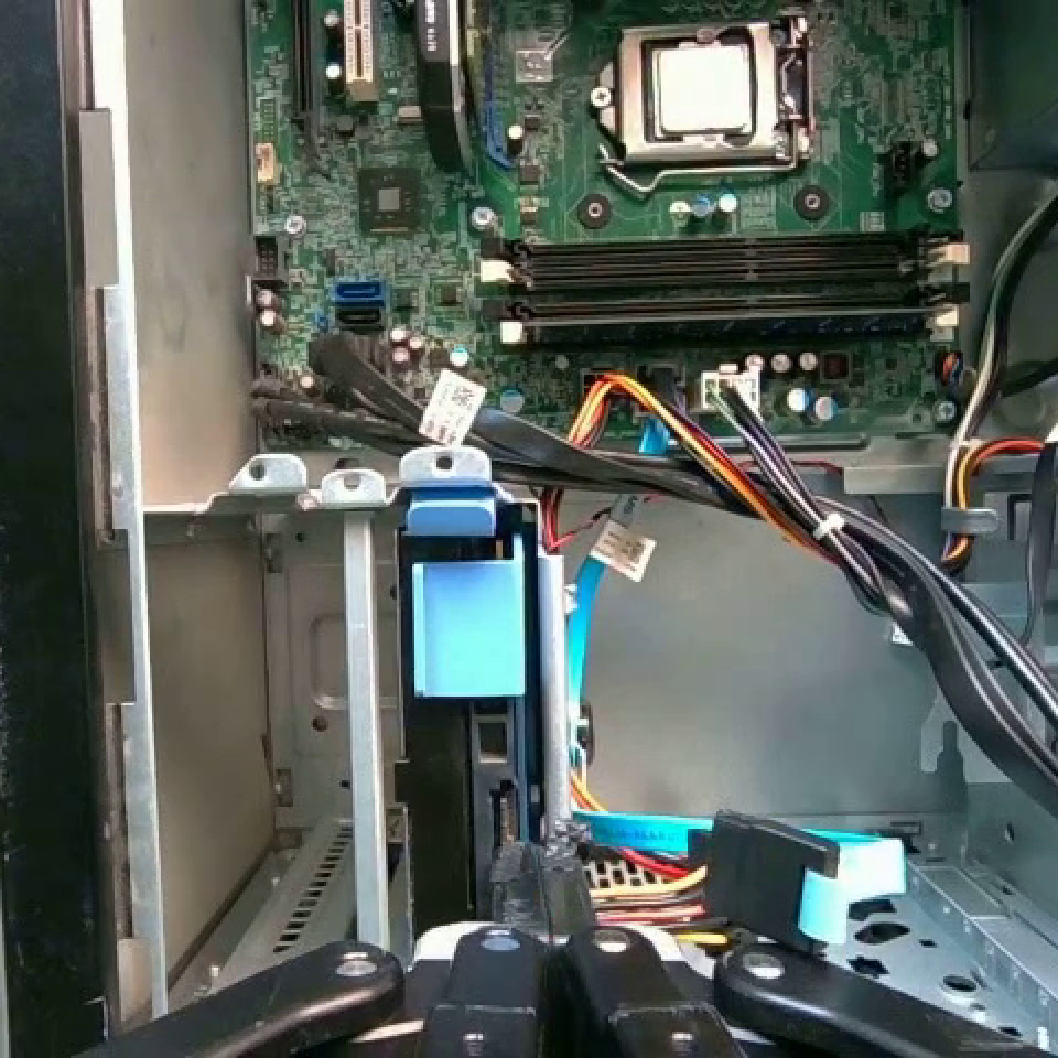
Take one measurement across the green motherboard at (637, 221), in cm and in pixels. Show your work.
Actual size ≈ 24.3 cm
Endpoints: (256, 221), (957, 221)
Apparent size = 957 − 256 = 701 px
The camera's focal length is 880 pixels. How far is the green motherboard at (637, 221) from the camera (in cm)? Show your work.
Depth = focal length × actual size ÷ apparent size = 880 × 24.3 ÷ 701 = 30.5 cm
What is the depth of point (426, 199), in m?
0.303
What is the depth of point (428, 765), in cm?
17.3
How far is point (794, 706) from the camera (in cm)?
32.5
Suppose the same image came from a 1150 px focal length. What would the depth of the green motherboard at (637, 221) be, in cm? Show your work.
Depth = focal length × actual size ÷ apparent size = 1150 × 24.3 ÷ 701 = 39.9 cm
